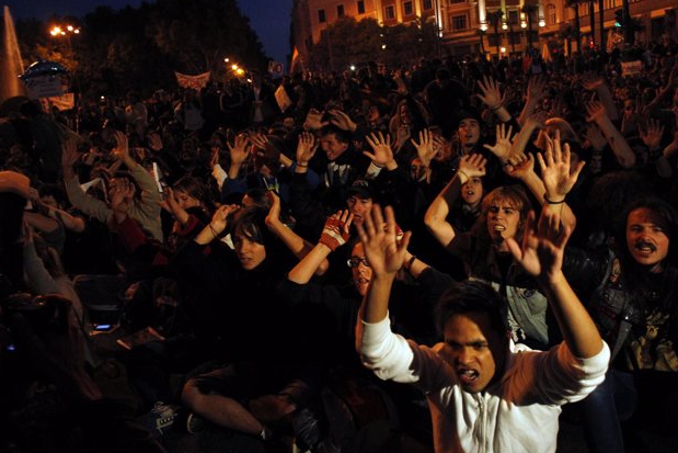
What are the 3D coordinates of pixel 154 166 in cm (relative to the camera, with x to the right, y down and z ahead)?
(-241, -79, 774)

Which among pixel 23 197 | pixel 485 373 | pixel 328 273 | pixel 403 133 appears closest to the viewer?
pixel 485 373

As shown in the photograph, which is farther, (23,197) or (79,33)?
(79,33)

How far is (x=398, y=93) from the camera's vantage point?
11.0 meters

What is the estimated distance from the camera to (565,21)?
69.9m

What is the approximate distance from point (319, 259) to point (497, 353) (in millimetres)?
1609

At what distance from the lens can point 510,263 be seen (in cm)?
353

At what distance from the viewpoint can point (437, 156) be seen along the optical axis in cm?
609

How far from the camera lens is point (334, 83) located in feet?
58.5

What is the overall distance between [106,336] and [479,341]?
4.58m

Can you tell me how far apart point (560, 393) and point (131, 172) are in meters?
5.21

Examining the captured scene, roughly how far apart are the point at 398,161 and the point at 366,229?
4561 millimetres

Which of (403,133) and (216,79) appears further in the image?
(216,79)

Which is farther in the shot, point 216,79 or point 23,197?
point 216,79

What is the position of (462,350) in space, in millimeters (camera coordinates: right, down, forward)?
(436, 436, 2066)

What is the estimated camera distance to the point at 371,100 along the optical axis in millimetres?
11124

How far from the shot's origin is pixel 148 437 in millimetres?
2651

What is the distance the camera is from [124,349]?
15.7ft

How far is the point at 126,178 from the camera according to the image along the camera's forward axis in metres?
5.97

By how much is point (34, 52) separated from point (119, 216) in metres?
45.7

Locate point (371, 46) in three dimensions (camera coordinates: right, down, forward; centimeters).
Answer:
(405, -2208, 7219)

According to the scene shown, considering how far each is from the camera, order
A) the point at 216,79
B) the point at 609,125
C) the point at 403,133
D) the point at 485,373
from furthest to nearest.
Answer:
the point at 216,79
the point at 403,133
the point at 609,125
the point at 485,373

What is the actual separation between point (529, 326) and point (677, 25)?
52184 mm
